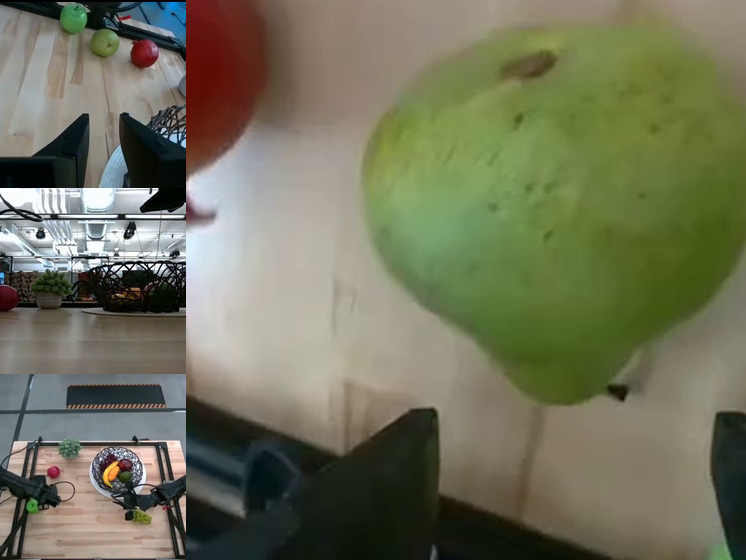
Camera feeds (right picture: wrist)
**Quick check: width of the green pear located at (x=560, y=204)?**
0.065 m

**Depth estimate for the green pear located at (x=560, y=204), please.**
0.108 m

